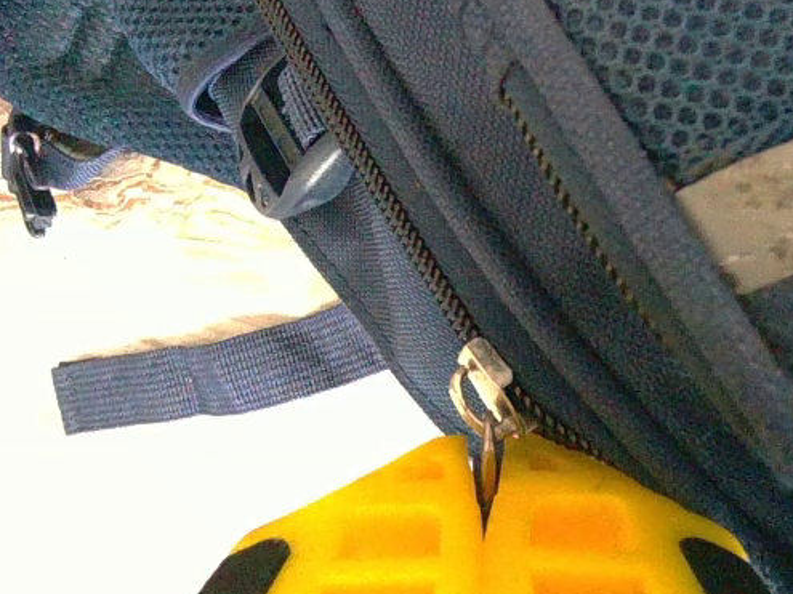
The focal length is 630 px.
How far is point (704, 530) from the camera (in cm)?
6.4
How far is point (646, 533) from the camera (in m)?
0.064
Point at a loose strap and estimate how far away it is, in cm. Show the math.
Pixel: (202, 380)
Edges: (211, 341), (227, 415)
Apparent span = sqrt((227 - 211)^2 + (415 - 341)^2) = 76 px
True span ≈ 2.5 cm
Distance = focal length * true span / apparent span = 630 * 2.5 / 76 = 20.7 cm
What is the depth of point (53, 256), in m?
0.219
